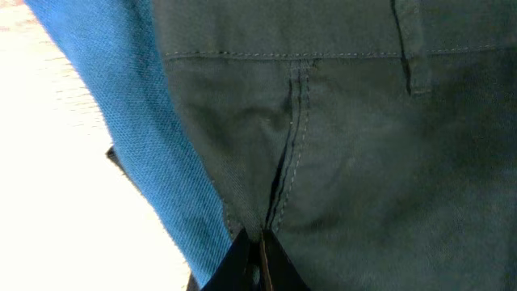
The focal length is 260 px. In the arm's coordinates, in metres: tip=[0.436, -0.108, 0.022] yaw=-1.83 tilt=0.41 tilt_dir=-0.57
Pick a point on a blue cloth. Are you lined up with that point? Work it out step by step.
Blue cloth: at (121, 97)
Spot straight below the gripper: (248, 218)
Error right in the picture ≈ -0.049 m
Error up in the picture ≈ 0.052 m
Picture right, in the arm's axes = (cos(yaw), sin(yaw)) = (cos(-1.83), sin(-1.83)) = (-0.256, -0.967)
Picture up, in the arm's axes = (-sin(yaw), cos(yaw)) = (0.967, -0.256)
Move = error right · picture right + error up · picture up = -0.049 · (-0.256, -0.967) + 0.052 · (0.967, -0.256) = (0.063, 0.034) m
Goal = tip + move = (0.436, -0.108) + (0.063, 0.034) = (0.499, -0.074) m
Length of the move = √(0.063² + 0.034²) = 0.072 m
Lined up (within 0.02 m)? 0.072 ≥ 0.02, so no
